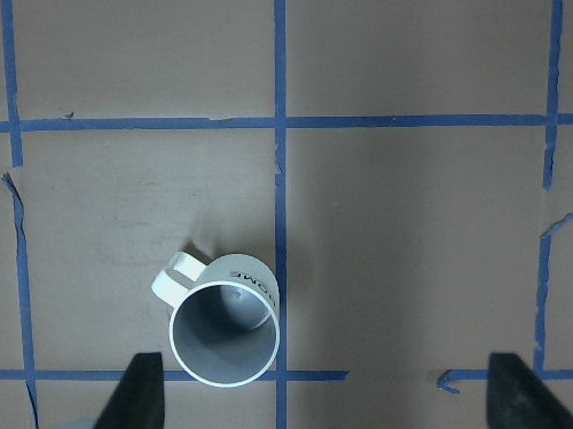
Measured sideways from the fingers, the position of the cup seen at (x=225, y=323) is 6 cm left.
In this image, the depth of the cup seen at (x=225, y=323) is roughly 49 cm.
